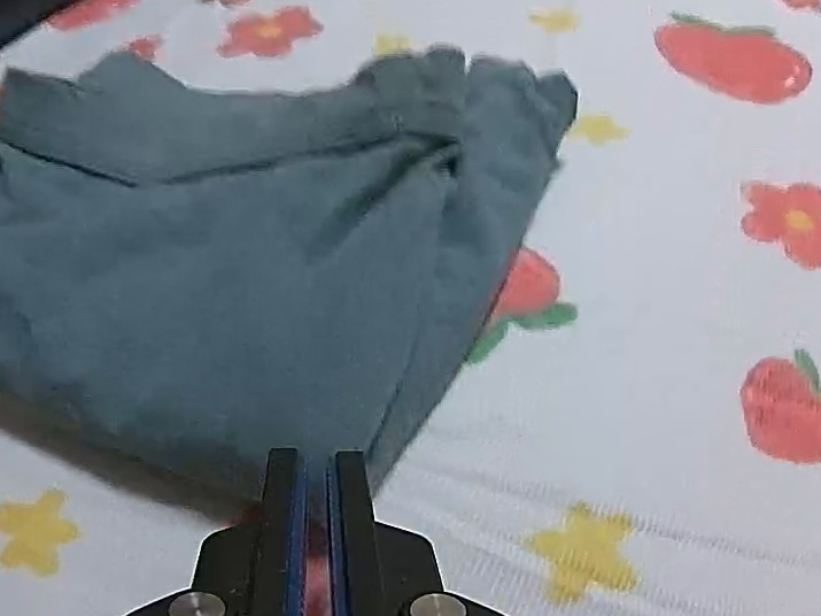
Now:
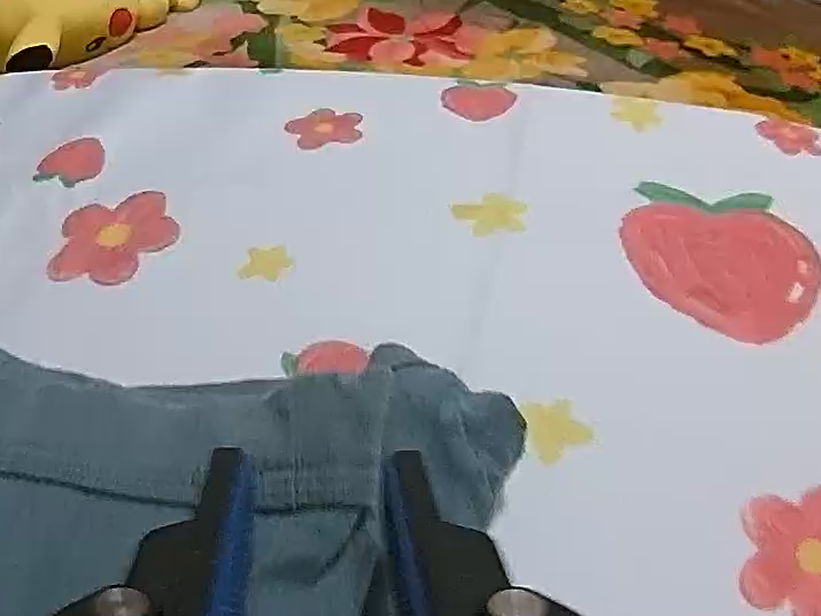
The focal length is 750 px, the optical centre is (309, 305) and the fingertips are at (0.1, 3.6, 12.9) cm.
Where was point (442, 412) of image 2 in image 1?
[514, 74]
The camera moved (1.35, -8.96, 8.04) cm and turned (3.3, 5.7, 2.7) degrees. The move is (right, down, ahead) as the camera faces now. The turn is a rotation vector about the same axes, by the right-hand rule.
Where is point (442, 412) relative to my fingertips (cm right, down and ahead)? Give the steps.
Same point in image 1: (514, 74)
Lens distortion: noticeable, but triangulation still works here
Without the rotation = (514, 74) rotated by (-3.3, -5.7, -2.7) degrees = (424, 118)
Parallax in y = 118 - 412 = -294 px
Pixels from centre = 118 - 305 = -187 px
Depth = (focal length * move down - pixels from centre * move ahead) / parallax = (750 * (-8.96) - (-187) * 8.04) / (-294) = (-6720 - (-1503.48)) / (-294) = -5216.52 / (-294) = 17.7 cm
Right of the camera = (x - centre x) * depth / focal length = (442 - 309) * 17.7 / 750 = 3.1 cm
Down from the camera = (y - centre y) * depth / focal length = (412 - 305) * 17.7 / 750 = 2.5 cm
From the fingertips = (right, down, depth) - fingertips = (3.1, 2.5, 17.7) - (0.1, 3.6, 12.9) = (3.0, -1.1, 4.8) cm
If I closed now, would that point be between the fingertips? no
